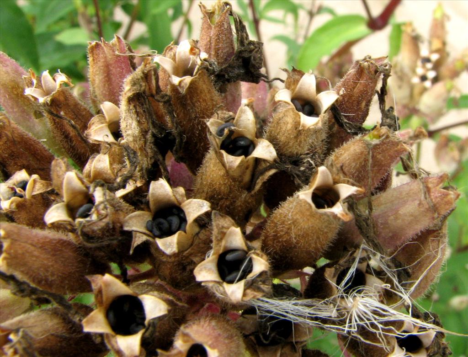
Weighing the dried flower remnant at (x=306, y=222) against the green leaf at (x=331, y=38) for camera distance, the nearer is the dried flower remnant.
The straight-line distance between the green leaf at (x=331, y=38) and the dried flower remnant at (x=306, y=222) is 63mm.
